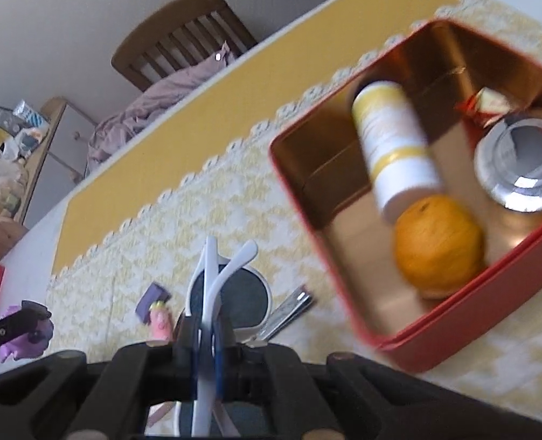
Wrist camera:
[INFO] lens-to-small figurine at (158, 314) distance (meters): 0.344
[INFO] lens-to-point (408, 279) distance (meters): 0.202
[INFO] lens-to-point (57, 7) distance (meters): 0.948
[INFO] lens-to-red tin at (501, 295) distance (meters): 0.174
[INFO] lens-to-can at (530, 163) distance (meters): 0.198
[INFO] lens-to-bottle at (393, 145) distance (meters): 0.242
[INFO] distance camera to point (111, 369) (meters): 0.077
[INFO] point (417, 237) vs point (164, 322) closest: point (417, 237)
